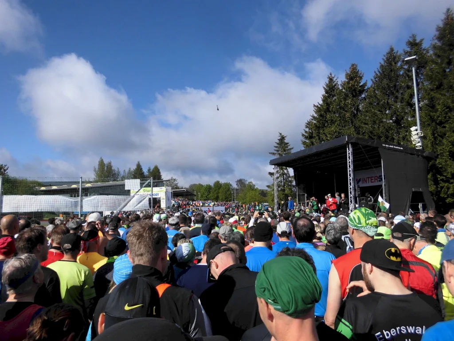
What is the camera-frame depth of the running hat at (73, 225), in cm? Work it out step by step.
Edges: (66, 225), (81, 225)
True size parallel to the image plane ≈ 20.4 cm
Size in pixels = 81 - 66 = 15 px
Focal length ≈ 340 px
Depth = focal length · true size / size in pixels = 340 · 20.4 / 15 = 462.4 cm
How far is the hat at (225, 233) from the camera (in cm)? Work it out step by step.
Edges: (218, 231), (233, 231)
True size parallel to the image plane ≈ 18.7 cm
Size in pixels = 233 - 218 = 15 px
Depth = focal length · true size / size in pixels = 340 · 18.7 / 15 = 423.9 cm
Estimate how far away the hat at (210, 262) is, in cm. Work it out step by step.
Edges: (207, 278), (235, 254)
True size parallel to the image plane ≈ 23.6 cm
Size in pixels = √((235 - 207)² + (278 - 254)²) = 37 px
Depth = focal length · true size / size in pixels = 340 · 23.6 / 37 = 216.9 cm
